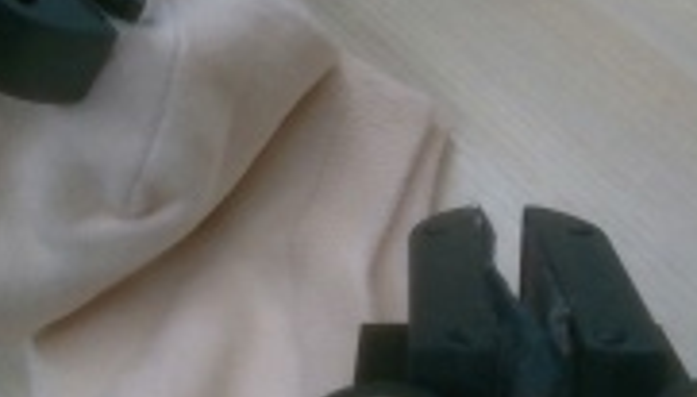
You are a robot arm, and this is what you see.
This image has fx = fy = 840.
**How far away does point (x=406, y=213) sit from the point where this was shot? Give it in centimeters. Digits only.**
16.7

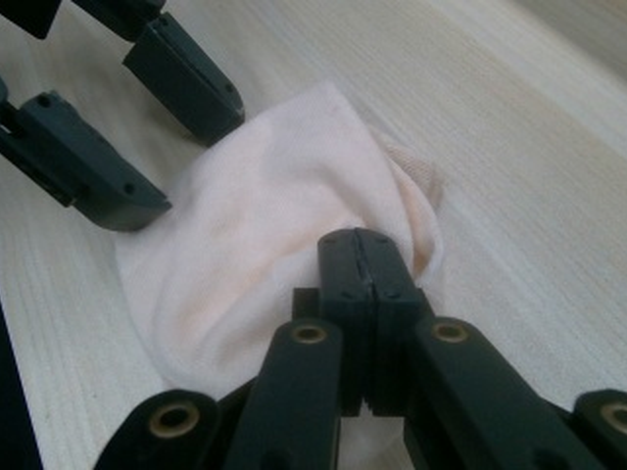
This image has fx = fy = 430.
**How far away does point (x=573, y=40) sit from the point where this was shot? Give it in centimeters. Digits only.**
14.3

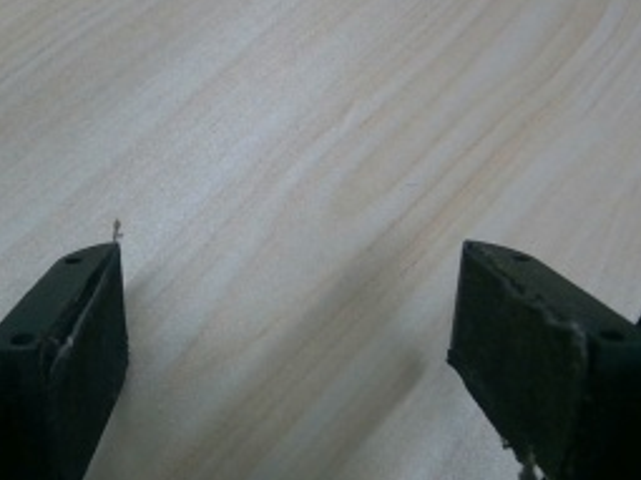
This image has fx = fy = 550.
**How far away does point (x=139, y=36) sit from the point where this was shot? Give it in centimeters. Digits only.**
12.6

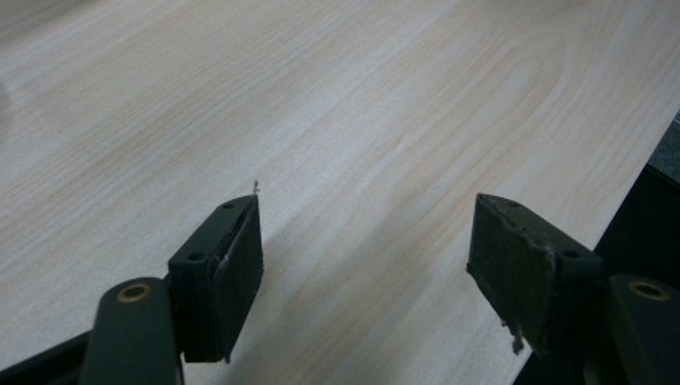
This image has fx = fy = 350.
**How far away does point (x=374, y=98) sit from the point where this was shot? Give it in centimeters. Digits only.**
14.3

